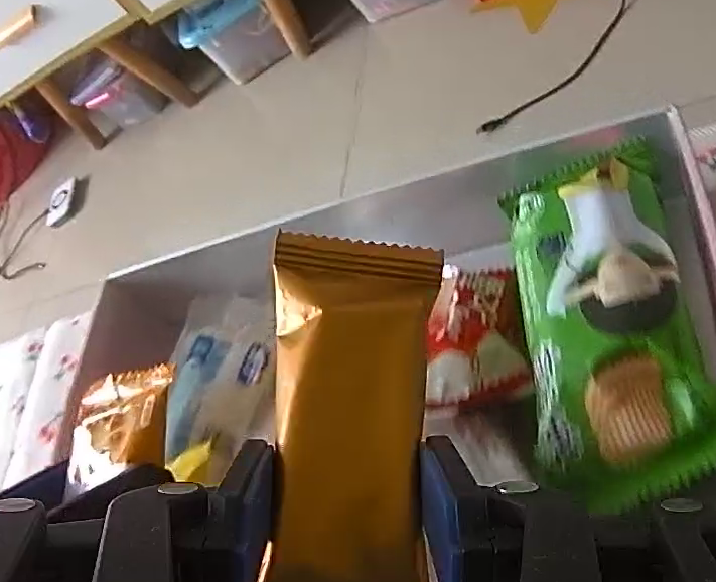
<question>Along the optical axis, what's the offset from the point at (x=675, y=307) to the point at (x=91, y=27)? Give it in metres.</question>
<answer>0.819m.</answer>
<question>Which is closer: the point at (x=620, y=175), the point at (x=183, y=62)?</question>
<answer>The point at (x=620, y=175).</answer>
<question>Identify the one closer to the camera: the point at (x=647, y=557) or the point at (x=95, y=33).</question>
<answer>The point at (x=647, y=557).</answer>
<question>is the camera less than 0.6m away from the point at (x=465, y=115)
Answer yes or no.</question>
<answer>No.</answer>
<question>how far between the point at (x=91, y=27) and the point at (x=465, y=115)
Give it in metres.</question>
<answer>0.577m.</answer>
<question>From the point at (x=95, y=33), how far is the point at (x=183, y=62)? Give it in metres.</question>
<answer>0.177m.</answer>
